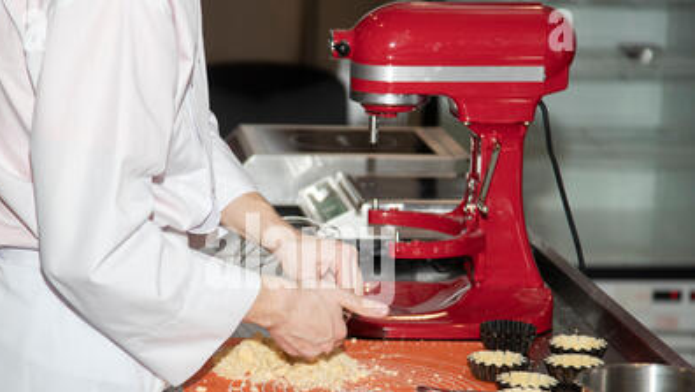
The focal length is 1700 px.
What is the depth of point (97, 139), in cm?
201.4
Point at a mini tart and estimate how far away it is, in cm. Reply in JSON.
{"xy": [495, 364], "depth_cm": 231.1}
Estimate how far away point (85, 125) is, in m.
2.01
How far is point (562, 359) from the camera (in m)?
2.33
